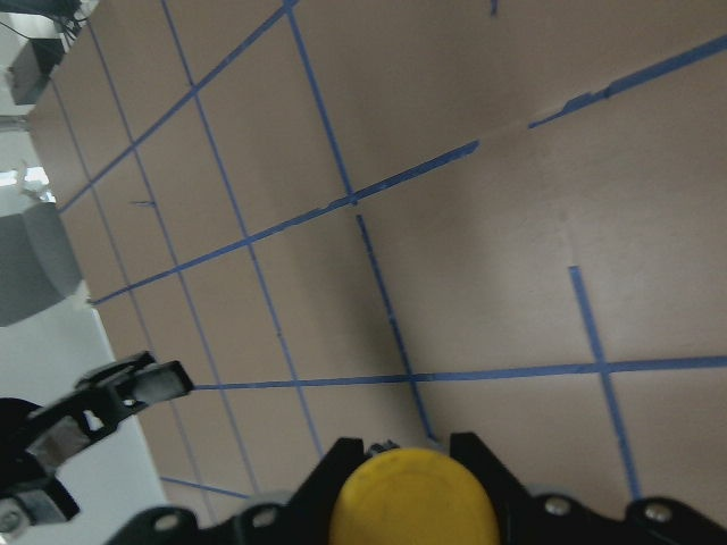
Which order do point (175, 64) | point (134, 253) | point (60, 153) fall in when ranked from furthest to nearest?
point (60, 153), point (134, 253), point (175, 64)

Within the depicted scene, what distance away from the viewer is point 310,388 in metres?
0.822

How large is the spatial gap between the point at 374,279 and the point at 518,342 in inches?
7.75

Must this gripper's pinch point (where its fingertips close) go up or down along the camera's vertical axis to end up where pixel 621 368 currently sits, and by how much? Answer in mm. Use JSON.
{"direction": "down", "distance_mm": 31}

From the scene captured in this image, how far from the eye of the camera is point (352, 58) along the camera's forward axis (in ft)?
1.936

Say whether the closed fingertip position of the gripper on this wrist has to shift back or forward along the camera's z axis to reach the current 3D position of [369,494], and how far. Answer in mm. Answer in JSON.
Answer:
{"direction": "back", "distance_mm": 39}

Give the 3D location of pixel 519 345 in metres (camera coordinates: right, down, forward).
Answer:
(0.161, 0.077, 0.554)

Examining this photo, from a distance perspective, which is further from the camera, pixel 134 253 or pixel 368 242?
pixel 134 253

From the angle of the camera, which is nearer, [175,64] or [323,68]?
[323,68]

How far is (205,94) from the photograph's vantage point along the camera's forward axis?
2.570 ft

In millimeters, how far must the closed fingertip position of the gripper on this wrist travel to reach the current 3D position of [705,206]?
372

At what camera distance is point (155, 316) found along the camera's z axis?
1107mm

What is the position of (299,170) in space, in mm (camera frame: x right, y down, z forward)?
(-88, -134, 697)

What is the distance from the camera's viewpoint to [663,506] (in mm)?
106

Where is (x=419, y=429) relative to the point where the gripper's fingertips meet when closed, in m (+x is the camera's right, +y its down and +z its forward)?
(0.058, 0.147, 0.528)

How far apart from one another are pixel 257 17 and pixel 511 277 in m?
0.454

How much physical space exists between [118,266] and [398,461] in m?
1.169

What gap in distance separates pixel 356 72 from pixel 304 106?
94mm

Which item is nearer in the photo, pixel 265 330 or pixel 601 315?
pixel 601 315

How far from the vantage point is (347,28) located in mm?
583

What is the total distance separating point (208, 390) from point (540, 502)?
101.1cm

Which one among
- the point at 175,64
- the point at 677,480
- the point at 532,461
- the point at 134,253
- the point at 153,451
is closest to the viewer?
the point at 677,480

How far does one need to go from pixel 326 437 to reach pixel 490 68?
58.9 cm

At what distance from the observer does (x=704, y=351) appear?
1.443 feet

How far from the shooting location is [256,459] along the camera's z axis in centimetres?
99.6

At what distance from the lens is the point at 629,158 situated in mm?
436

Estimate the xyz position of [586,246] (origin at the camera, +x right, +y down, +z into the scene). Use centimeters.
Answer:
(20.0, -2.3, 48.0)
